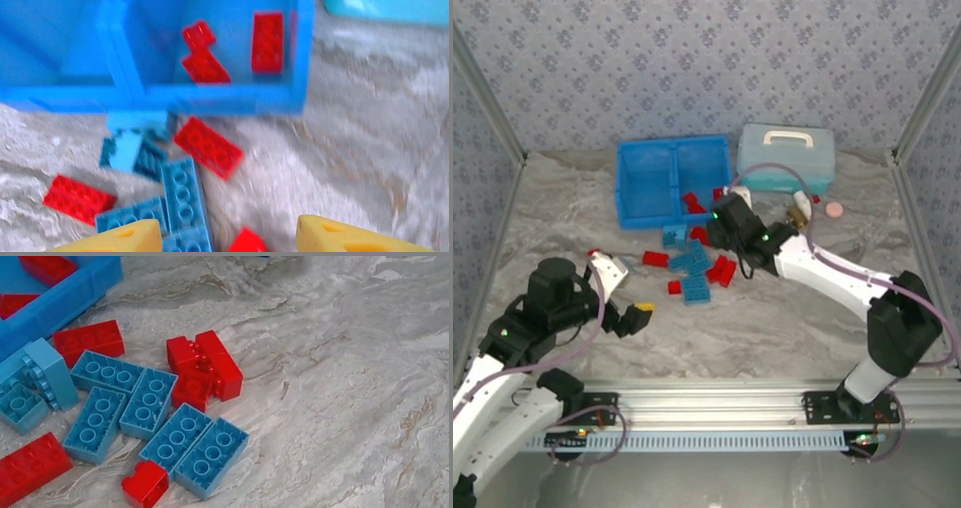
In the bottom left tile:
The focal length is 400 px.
Input: How wide is the blue bricks at pixel (x=147, y=399) where the fingers would close on it?
A: 0.037 meters
B: 0.018 meters
Output: A
Input: How long is the blue bricks at pixel (x=147, y=399) in actual size?
A: 0.048 meters
B: 0.068 meters
Output: B
Input: How far is the blue bricks at pixel (x=147, y=399) from me, looking through this camera?
A: 0.586 meters
B: 0.362 meters
Output: B
